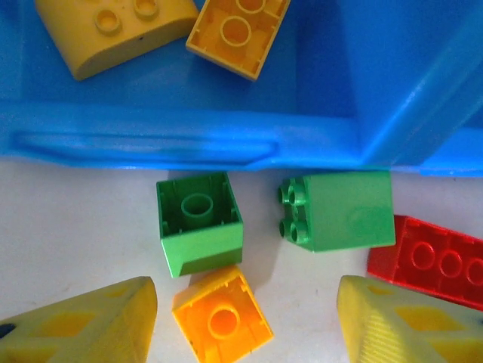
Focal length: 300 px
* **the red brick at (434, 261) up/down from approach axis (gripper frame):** 0.024 meters down
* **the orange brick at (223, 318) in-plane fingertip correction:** 0.009 meters to the left / 0.032 meters down
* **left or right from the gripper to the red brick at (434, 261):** Right
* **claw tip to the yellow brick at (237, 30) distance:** 0.104 meters
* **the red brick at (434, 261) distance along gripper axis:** 0.043 meters
